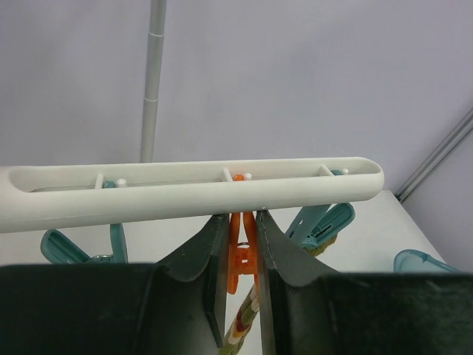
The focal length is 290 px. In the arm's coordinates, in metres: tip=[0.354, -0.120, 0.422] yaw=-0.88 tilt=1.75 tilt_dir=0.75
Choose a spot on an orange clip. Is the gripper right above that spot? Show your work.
Orange clip: pixel (242, 258)
Where the gripper would land: (242, 215)
Gap right in the picture ≈ 0.003 m
Gap up in the picture ≈ -0.018 m
Picture right, in the arm's axes = (cos(yaw), sin(yaw)) = (cos(-0.88), sin(-0.88)) = (0.637, -0.771)
Picture up, in the arm's axes = (-sin(yaw), cos(yaw)) = (0.771, 0.637)
Move = gap right × picture right + gap up × picture up = 0.003 × (0.637, -0.771) + (-0.018) × (0.771, 0.637) = (-0.012, -0.014) m
Goal = tip + move = (0.354, -0.120) + (-0.012, -0.014) = (0.342, -0.134) m
Length of the move = √((-0.012)² + (-0.014)²) = 0.018 m
Lined up (within 0.02 m)? 0.018 < 0.02, so yes
